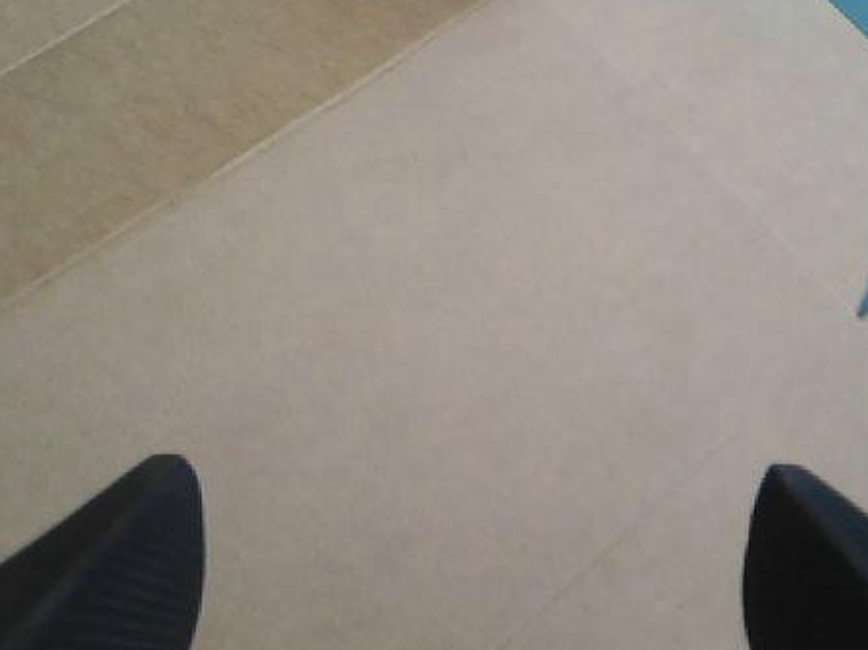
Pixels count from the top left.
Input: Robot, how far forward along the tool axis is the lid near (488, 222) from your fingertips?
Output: 247 mm along the approach axis.
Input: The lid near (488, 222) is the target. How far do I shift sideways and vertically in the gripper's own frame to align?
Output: Move the gripper 7 mm right and 38 mm down.
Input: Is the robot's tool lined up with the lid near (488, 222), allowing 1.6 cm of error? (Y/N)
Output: N
